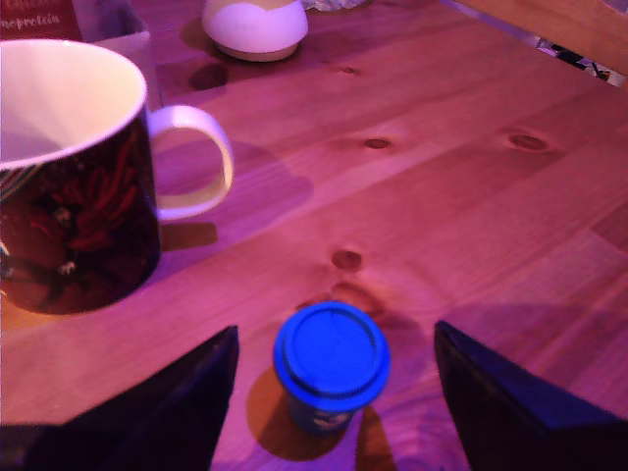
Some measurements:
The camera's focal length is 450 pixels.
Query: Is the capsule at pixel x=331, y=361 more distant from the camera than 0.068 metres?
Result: Yes
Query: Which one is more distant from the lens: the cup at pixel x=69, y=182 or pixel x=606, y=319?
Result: Pixel x=606, y=319
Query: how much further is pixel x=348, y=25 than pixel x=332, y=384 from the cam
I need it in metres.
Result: Around 0.289 metres
